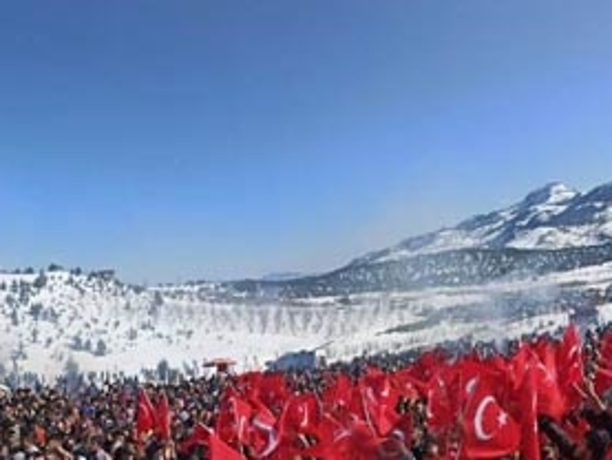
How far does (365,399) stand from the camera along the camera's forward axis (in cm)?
1316

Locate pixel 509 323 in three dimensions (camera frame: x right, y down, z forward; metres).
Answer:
(13.00, 6.00, 69.79)

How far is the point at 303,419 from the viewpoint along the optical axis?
44.4 feet

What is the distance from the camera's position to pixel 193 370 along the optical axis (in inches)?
2652

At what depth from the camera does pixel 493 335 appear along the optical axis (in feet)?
213

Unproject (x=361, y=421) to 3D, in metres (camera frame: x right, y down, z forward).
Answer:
(0.62, 2.16, 12.43)

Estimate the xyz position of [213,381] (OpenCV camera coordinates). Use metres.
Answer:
(-3.37, 5.58, 41.18)

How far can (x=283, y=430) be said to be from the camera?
12.7 m

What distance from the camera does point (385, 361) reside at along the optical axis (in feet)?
146

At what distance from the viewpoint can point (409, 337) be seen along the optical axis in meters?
76.6

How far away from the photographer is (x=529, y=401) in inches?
388

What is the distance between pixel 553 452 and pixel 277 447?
11.5 ft

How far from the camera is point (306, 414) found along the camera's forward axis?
13.6 m
